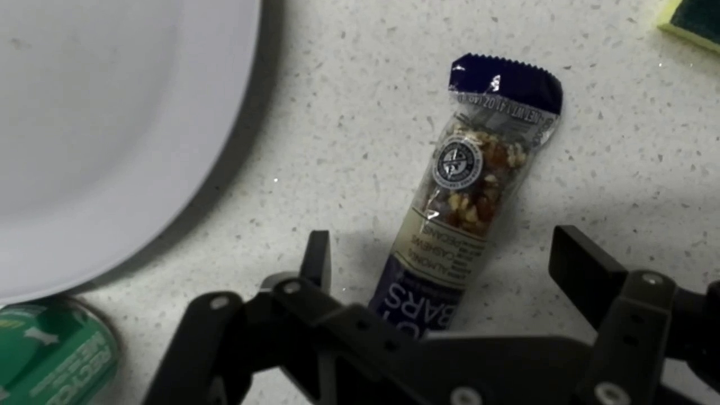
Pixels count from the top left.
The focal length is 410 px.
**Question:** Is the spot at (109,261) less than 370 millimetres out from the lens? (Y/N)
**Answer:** Y

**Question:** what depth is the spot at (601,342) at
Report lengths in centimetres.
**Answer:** 8.6 centimetres

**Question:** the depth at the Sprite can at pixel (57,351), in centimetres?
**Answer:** 15.8 centimetres

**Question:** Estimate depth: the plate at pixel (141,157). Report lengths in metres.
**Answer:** 0.166 metres

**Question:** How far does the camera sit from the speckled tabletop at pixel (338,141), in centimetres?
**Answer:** 17.1 centimetres

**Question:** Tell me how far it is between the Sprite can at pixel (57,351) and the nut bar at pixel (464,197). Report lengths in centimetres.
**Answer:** 16.6 centimetres

